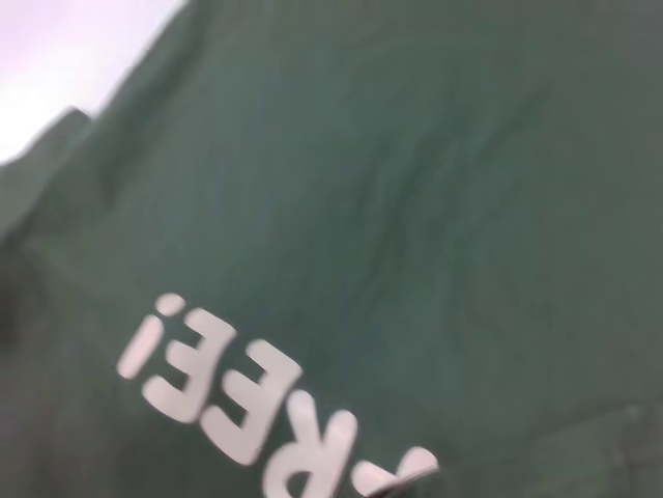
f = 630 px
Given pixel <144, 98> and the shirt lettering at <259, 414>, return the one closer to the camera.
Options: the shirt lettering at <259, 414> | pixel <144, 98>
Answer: the shirt lettering at <259, 414>
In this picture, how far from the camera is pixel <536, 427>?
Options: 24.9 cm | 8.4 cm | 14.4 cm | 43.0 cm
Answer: 24.9 cm
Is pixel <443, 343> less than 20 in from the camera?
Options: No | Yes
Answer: Yes
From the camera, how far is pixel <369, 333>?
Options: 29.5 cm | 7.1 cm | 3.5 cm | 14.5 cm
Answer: 29.5 cm
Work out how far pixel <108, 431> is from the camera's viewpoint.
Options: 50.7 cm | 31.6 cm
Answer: 31.6 cm
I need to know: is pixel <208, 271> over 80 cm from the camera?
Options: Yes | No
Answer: No
